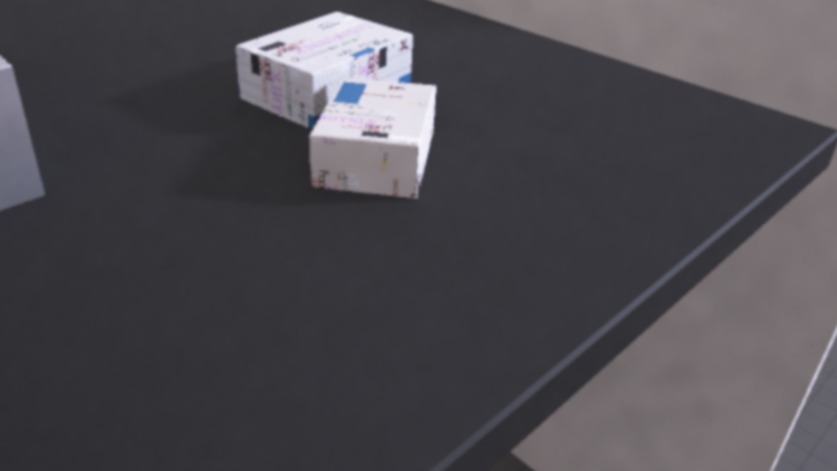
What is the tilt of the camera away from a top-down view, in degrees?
55
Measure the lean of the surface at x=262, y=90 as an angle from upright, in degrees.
0
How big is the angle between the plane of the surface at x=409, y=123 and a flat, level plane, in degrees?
0
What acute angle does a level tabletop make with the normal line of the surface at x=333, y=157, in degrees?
0
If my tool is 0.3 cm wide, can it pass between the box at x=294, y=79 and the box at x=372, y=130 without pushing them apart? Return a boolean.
True
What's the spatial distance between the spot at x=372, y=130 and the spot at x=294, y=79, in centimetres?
8.9
